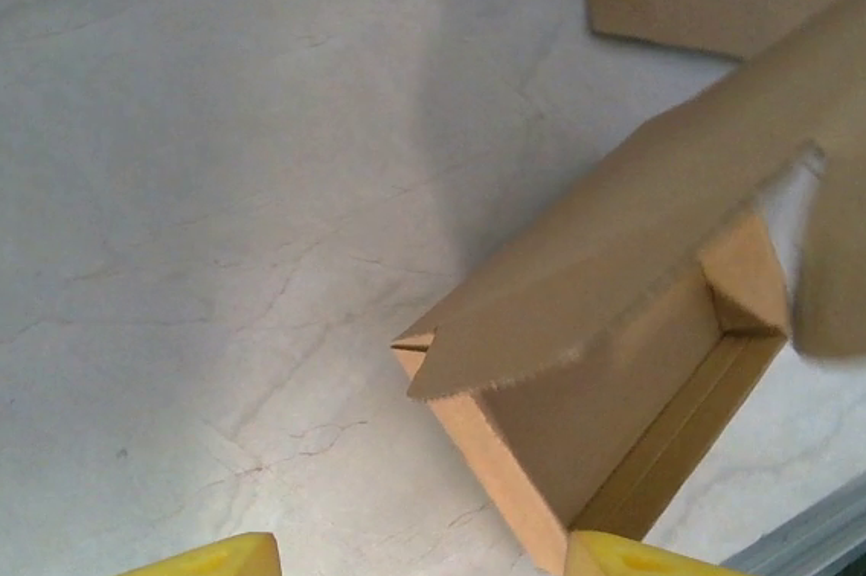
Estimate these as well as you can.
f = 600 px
Q1. sideways + vertical offset from gripper axis to the cardboard at x=726, y=12
Roughly is fine. Write numbers in words.
A1. right twenty centimetres, then up nine centimetres

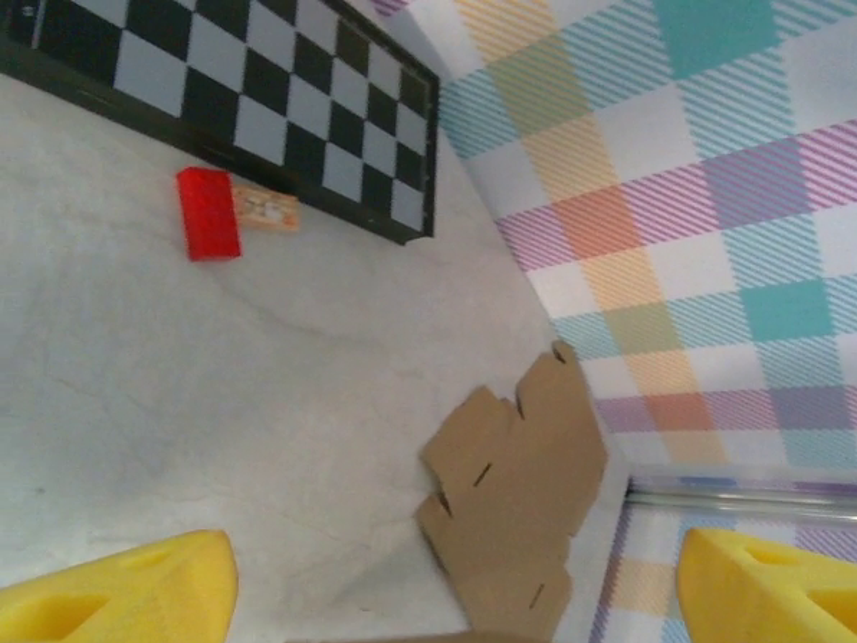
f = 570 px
Q2. sideways + vertical offset from gripper axis to the checkerboard at x=295, y=92
Roughly is fine. Write numbers in words.
A2. left twelve centimetres, then up six centimetres

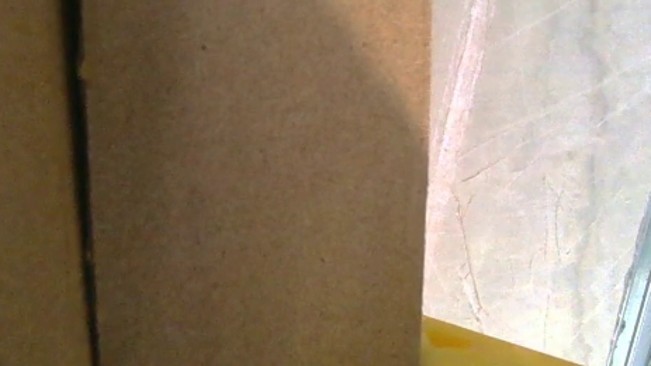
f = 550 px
Q3. sideways + vertical offset from gripper axis to the box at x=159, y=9
Roughly is fine. Write numbers in words.
A3. left one centimetre, then up six centimetres

